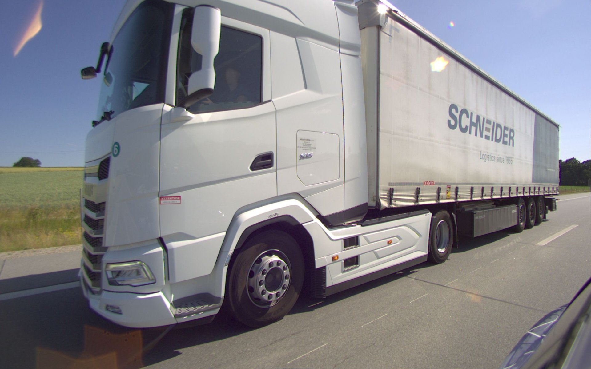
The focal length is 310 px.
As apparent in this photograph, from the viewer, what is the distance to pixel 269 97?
111 inches

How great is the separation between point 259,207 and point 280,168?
0.47 meters

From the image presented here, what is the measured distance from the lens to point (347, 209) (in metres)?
3.95

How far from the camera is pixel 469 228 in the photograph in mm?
7113

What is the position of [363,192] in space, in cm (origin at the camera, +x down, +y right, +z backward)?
(16, 100, -421)

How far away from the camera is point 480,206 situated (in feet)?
25.4

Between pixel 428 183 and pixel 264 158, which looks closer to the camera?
pixel 264 158

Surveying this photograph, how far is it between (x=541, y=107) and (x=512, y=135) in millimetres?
3681

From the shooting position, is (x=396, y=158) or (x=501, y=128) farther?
(x=501, y=128)

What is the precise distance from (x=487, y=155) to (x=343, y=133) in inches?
201

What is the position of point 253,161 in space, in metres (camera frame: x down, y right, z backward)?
(-0.18, -0.38, -3.03)

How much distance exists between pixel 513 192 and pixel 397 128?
6079 millimetres

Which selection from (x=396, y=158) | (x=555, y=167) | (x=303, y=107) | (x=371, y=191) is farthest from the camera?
(x=555, y=167)

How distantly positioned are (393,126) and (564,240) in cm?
684

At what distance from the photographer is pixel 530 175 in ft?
31.5

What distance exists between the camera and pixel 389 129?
4578 mm

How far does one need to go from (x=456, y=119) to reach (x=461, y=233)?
8.67 ft

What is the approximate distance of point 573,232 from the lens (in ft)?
29.9

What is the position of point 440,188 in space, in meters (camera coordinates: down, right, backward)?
(0.13, 2.73, -5.58)

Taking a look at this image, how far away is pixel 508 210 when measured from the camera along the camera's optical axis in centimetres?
942

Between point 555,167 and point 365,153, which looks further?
point 555,167

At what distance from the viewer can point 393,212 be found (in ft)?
17.5

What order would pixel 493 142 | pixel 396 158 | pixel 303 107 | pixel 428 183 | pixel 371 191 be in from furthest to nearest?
pixel 493 142, pixel 428 183, pixel 396 158, pixel 371 191, pixel 303 107
